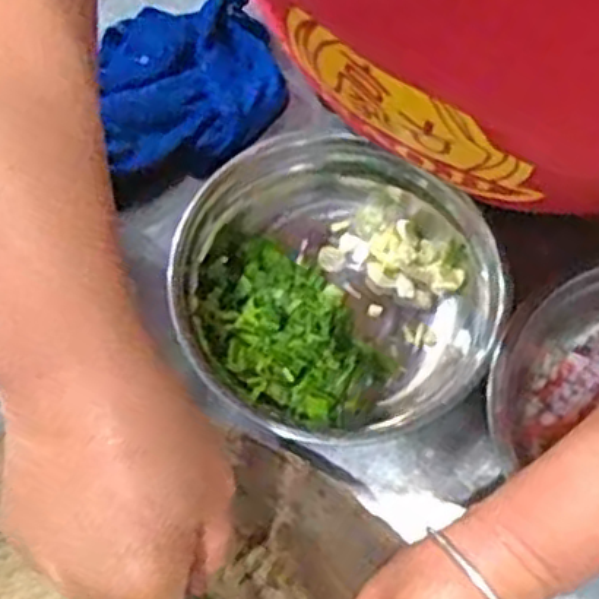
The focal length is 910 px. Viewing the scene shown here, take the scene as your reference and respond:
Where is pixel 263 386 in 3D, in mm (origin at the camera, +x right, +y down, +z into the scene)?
(-20, 48, 498)

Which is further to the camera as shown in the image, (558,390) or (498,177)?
(558,390)

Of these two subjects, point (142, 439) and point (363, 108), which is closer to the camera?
point (142, 439)

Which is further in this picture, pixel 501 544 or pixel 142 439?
pixel 501 544

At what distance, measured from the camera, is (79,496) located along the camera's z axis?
32.4cm

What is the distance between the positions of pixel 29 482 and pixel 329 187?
283mm

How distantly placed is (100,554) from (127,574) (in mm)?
12

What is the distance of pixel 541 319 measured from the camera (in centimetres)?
50.0

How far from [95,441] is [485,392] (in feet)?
0.74

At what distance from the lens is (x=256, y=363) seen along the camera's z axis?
500 millimetres

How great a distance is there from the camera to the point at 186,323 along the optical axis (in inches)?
19.32

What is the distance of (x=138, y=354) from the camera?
1.081 ft

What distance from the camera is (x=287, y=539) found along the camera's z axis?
1.450 feet

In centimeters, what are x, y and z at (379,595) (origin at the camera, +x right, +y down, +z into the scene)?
(3.5, 13.0, 39.1)

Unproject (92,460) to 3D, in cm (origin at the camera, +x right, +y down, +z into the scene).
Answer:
(-7.3, 5.7, 32.4)

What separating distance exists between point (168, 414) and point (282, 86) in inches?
11.86

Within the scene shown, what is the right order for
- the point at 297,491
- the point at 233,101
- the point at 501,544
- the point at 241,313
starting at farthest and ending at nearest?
the point at 233,101
the point at 241,313
the point at 297,491
the point at 501,544

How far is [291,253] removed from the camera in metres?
0.55

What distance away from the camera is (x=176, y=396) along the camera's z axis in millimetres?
334

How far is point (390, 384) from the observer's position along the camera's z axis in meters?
0.52

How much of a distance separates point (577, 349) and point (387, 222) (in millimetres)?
136

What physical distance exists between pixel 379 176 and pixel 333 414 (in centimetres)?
15.2

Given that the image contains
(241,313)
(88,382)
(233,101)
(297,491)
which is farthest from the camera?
(233,101)
